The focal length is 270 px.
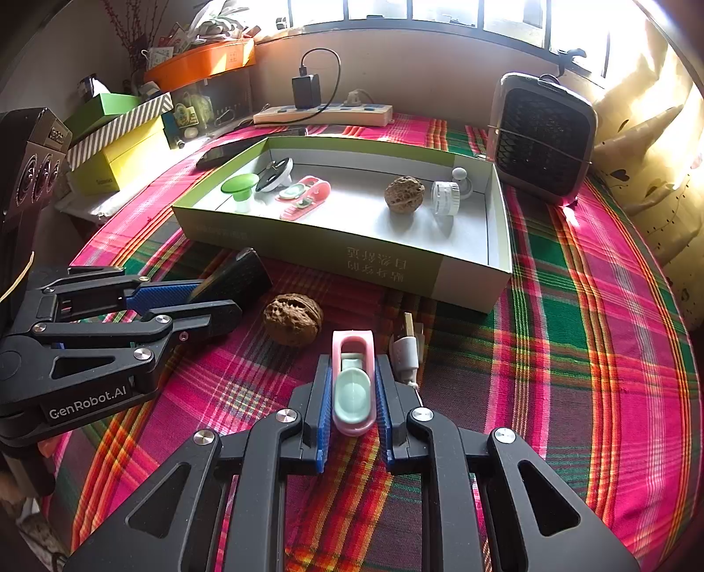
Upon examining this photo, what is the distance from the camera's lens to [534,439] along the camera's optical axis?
0.097 metres

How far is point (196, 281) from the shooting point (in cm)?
14.2

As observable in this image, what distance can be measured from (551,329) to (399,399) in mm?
119

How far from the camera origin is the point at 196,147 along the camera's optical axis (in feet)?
1.334

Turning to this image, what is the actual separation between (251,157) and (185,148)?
1.054 ft

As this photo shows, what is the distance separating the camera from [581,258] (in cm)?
17.4

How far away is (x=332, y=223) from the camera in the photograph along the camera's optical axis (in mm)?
200

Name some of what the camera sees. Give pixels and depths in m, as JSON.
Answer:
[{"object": "walnut", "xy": [293, 319], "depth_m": 0.121}, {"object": "dark heater", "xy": [543, 136], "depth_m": 0.180}, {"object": "white USB plug", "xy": [406, 346], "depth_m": 0.117}]

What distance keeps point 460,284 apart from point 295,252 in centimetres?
9.9

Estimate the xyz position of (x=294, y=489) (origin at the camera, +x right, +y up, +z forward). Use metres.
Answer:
(-0.024, -0.084, 0.093)

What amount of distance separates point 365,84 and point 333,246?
0.521 m

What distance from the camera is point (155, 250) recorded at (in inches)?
7.84

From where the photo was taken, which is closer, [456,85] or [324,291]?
[324,291]

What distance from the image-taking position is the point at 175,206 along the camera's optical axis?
17.2cm

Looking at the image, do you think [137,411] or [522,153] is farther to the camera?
[522,153]

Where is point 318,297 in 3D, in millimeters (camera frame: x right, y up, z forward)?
(-19, -2, 157)

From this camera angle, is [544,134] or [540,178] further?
[540,178]

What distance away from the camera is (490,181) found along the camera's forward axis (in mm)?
204
